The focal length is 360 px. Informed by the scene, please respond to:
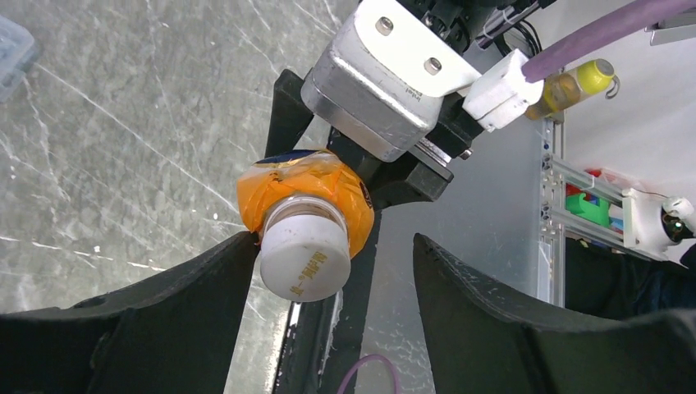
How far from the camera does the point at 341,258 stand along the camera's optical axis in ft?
0.408

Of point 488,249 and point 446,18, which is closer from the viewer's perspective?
point 446,18

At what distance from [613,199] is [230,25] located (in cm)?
95.9

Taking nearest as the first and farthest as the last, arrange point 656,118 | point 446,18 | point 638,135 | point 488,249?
point 446,18 → point 488,249 → point 656,118 → point 638,135

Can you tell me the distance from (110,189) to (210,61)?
0.769 feet

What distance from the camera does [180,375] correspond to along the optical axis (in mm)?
85

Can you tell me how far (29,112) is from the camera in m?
0.427

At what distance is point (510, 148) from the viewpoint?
780mm

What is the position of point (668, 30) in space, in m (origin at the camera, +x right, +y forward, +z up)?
(0.493, 0.539, 0.258)

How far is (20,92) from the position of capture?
42.8 centimetres

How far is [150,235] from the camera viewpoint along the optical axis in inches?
17.93

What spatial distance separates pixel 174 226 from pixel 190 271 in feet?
1.366

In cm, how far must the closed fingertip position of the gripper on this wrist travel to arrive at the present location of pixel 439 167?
7.0

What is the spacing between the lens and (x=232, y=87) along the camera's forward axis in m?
0.540

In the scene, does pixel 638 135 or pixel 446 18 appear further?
pixel 638 135

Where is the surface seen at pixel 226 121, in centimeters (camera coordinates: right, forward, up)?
(-18.0, 52.6, 11.5)

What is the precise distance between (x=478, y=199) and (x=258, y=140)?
0.443m

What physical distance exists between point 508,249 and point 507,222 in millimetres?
56

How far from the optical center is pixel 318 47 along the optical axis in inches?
24.37

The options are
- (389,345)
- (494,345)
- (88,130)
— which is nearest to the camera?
(494,345)

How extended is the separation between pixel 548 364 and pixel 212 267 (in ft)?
0.282

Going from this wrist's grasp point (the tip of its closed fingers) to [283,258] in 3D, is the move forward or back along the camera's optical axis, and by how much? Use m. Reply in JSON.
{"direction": "back", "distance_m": 0.029}

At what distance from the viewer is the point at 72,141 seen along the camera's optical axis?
440 mm

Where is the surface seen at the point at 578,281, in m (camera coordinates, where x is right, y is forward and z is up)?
(0.576, 0.875, -0.204)

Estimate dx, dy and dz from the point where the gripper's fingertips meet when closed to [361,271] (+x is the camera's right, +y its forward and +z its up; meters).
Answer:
(0.029, 0.415, -0.097)

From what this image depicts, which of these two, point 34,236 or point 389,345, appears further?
point 389,345

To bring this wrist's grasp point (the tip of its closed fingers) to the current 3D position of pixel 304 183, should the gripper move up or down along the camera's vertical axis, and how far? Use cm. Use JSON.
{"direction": "up", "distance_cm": 2.4}
